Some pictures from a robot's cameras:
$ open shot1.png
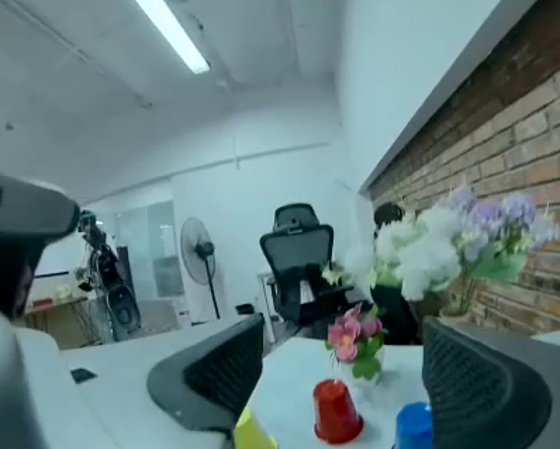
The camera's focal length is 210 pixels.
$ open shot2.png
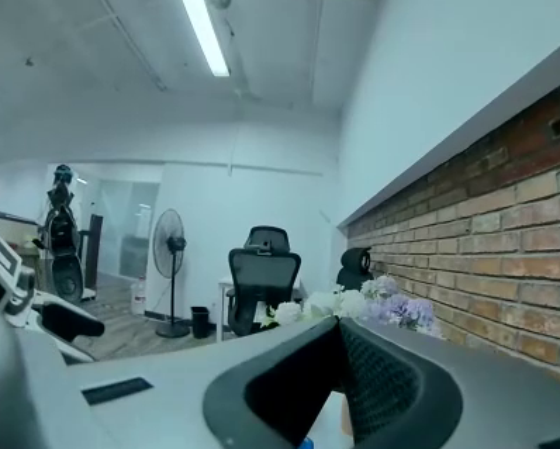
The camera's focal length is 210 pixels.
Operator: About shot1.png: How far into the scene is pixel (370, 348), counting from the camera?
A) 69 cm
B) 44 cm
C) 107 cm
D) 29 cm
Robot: D
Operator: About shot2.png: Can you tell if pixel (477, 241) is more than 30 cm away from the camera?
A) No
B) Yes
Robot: B
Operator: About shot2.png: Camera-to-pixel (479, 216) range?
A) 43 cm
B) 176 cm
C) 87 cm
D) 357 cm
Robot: A
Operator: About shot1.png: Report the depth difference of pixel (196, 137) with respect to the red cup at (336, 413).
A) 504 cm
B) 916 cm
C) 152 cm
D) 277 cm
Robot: D
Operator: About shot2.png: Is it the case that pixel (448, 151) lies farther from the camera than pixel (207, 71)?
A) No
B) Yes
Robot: A
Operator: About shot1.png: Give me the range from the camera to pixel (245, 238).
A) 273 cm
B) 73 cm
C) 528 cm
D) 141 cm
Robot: A
